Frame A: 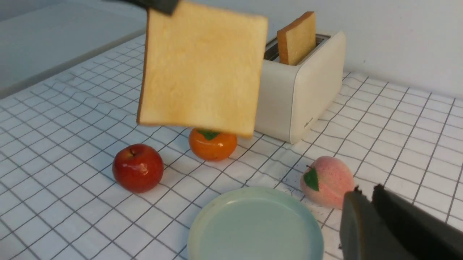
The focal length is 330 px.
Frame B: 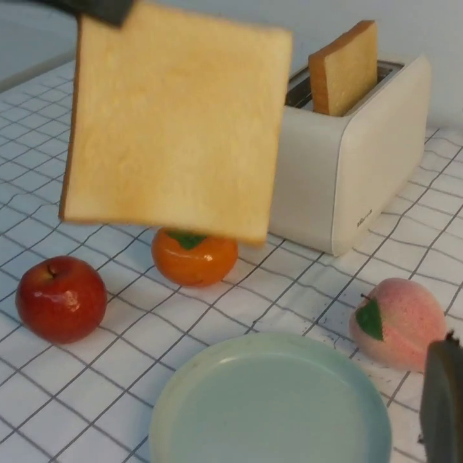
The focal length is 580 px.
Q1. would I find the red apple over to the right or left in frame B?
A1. Left.

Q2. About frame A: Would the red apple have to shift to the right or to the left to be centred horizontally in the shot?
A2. Right.

